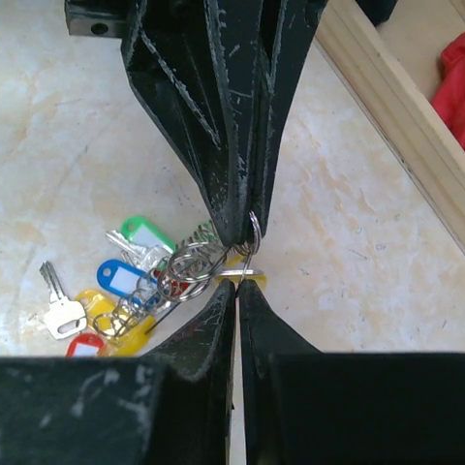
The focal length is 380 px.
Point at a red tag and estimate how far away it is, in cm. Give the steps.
Pixel: (87, 344)
Edge pixels: (69, 345), (103, 345)
Apparent size = 103 - 69 = 34 px
Real size ~ 2.1 cm
Distance = focal length * real size / apparent size = 380 * 2.1 / 34 = 23.5 cm
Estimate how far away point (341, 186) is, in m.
0.35
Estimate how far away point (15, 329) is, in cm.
23.9
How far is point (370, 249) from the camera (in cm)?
33.8
